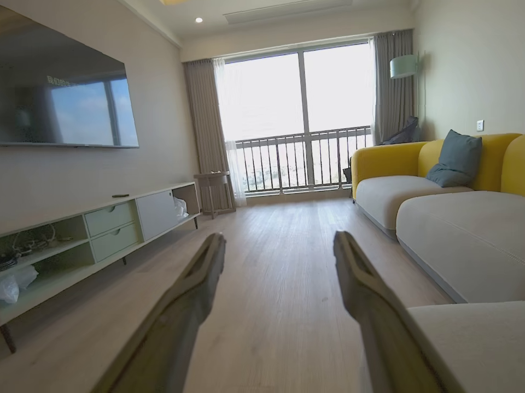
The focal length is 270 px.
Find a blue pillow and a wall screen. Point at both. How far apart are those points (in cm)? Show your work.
Blue pillow: pixel (454, 158), depth ≈ 163.4 cm
Wall screen: pixel (47, 88), depth ≈ 155.0 cm
Difference across the image ≈ 246.5 cm
Depth difference = 163.4 − 155.0 = 8.4 cm
Straight-line distance = √(difference across the image² + depth difference²) = √(246.5² + 8.4²) = 246.6 cm
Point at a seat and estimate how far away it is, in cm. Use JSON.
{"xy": [523, 344], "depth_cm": 36.4}
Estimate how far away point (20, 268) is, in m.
1.091
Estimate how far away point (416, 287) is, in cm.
119.3
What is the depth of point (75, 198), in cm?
171.2
